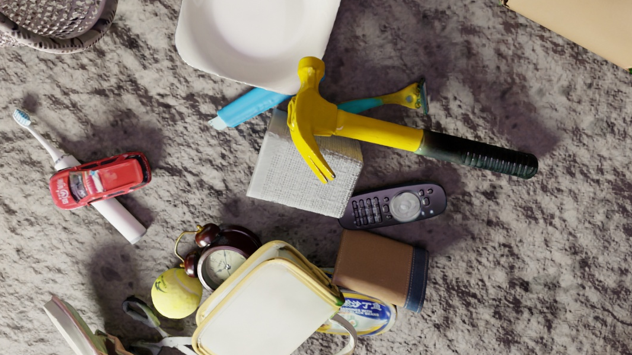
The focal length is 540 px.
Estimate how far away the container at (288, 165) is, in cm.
63.5
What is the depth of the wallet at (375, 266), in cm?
67.4
